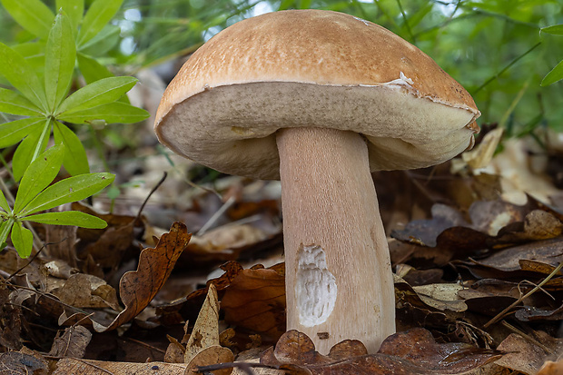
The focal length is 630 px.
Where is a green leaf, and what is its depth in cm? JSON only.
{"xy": [59, 61], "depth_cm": 24.5}
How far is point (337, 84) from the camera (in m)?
0.193
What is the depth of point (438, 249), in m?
0.286
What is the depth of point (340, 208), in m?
0.226
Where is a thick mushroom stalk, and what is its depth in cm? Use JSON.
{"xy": [333, 241], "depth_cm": 22.2}
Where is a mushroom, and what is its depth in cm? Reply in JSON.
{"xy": [321, 146], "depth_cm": 23.1}
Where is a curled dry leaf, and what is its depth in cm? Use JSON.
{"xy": [143, 278], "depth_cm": 23.0}
